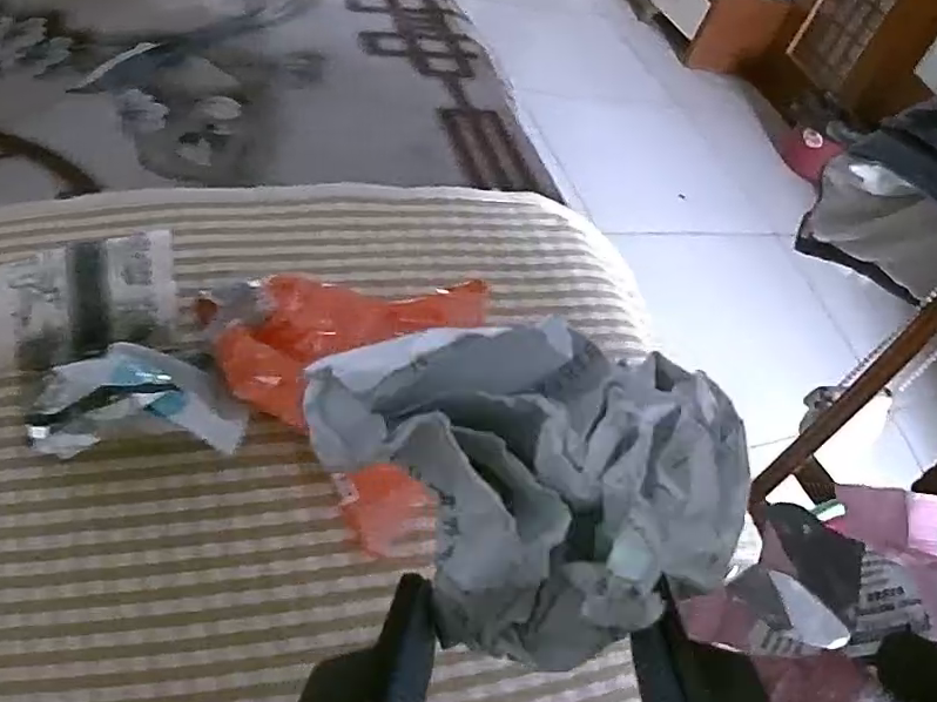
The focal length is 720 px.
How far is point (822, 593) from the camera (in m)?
0.231
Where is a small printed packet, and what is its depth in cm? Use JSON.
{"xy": [83, 292], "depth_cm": 22.7}
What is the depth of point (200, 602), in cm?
23.6
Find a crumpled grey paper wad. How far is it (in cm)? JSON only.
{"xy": [541, 486], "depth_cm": 9.5}
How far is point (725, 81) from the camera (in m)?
2.359
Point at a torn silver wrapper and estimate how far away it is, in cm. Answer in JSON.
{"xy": [130, 404], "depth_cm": 21.9}
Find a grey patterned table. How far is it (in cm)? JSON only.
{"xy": [72, 63], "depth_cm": 36.9}
